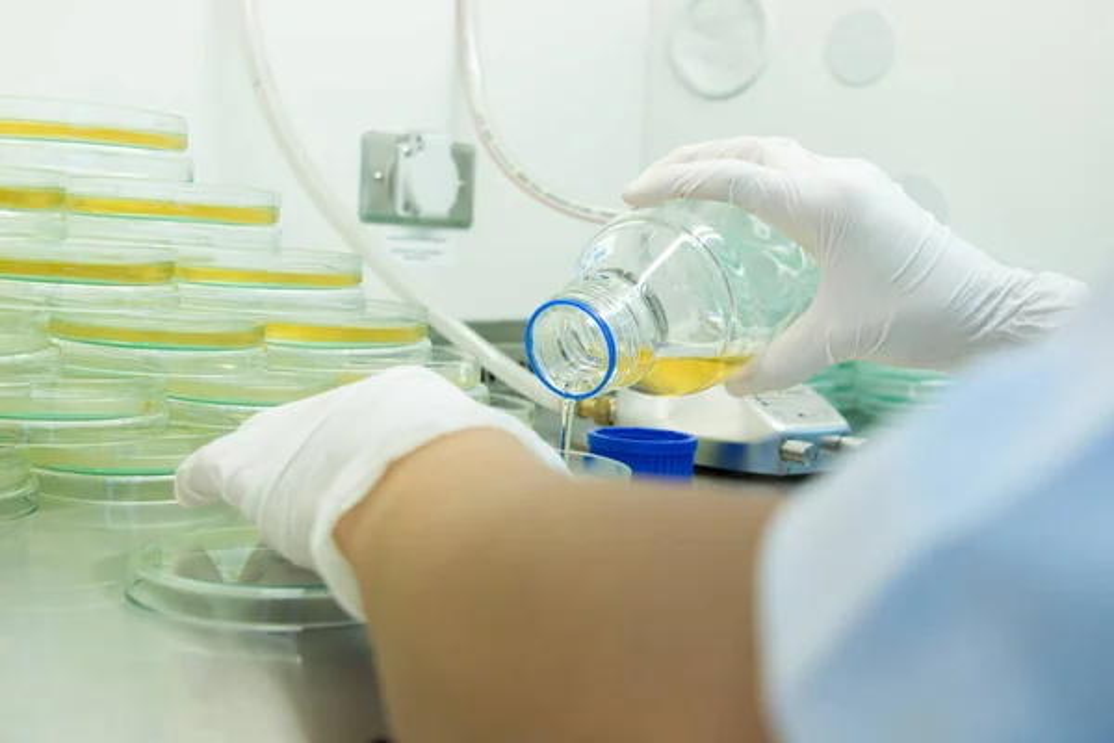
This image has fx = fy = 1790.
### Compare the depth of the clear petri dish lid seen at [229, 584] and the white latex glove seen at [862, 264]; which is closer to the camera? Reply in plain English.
The clear petri dish lid seen at [229, 584] and the white latex glove seen at [862, 264] differ in depth, and the closer of them is the clear petri dish lid.

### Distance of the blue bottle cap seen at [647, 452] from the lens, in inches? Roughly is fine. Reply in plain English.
The blue bottle cap seen at [647, 452] is at a depth of 33 in.

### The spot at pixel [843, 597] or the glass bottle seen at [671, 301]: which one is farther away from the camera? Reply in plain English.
Measured from the camera, the farther of the spot at pixel [843, 597] and the glass bottle seen at [671, 301] is the glass bottle seen at [671, 301].

